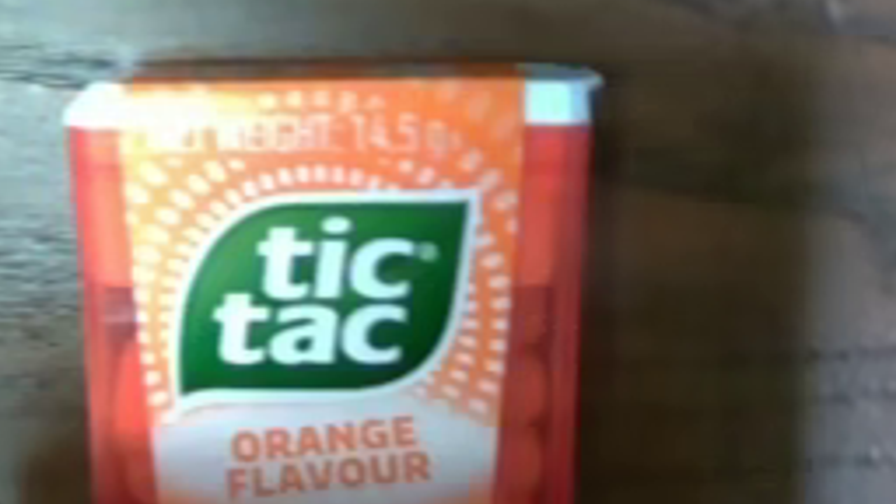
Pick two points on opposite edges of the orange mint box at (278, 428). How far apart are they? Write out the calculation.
Physical size ~ 3.6 cm
Opposite edges: (92, 428), (572, 428)
Size in pixels = 572 - 92 = 480 px
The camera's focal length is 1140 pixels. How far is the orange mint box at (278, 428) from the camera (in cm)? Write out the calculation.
Distance from the camera = focal length * physical size / size in pixels = 1140 * 3.6 / 480 = 8.6 cm
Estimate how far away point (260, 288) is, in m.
0.082
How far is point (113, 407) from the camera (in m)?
0.086
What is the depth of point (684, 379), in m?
0.099
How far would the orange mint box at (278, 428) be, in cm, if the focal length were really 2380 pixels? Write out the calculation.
Distance from the camera = focal length * physical size / size in pixels = 2380 * 3.6 / 480 = 17.9 cm
